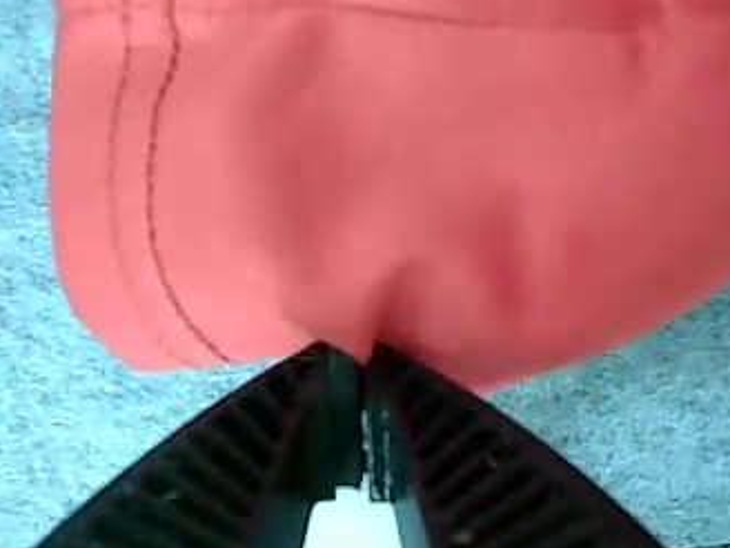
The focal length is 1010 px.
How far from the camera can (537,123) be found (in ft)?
0.511

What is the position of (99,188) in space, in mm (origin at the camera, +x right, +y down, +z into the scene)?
(-42, -14, 161)

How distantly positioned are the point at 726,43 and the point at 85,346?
0.151 metres

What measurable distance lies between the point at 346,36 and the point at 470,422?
6.3cm

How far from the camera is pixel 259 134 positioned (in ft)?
0.504

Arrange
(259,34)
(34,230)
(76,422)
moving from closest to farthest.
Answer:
(259,34)
(34,230)
(76,422)

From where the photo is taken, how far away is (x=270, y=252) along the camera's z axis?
0.521 feet

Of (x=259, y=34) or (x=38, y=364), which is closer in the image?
(x=259, y=34)

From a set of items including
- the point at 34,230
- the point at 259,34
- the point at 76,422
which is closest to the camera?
the point at 259,34

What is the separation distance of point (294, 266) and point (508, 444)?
0.059 meters

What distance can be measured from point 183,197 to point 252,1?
0.033 meters

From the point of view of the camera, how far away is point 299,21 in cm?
14.7

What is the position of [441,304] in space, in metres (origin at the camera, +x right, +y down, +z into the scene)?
(0.012, 0.005, 0.161)

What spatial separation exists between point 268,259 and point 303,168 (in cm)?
1.5

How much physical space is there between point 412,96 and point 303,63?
0.017 m

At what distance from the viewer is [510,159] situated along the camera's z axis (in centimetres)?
15.9

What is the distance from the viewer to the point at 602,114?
0.155m

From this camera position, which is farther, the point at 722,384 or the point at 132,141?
the point at 722,384

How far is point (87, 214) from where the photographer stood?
16.3 cm

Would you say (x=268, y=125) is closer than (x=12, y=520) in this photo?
Yes

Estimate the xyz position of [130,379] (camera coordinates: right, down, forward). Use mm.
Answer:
(-54, 24, 238)

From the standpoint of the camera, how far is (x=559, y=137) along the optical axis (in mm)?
157

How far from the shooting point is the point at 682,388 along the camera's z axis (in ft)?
0.778
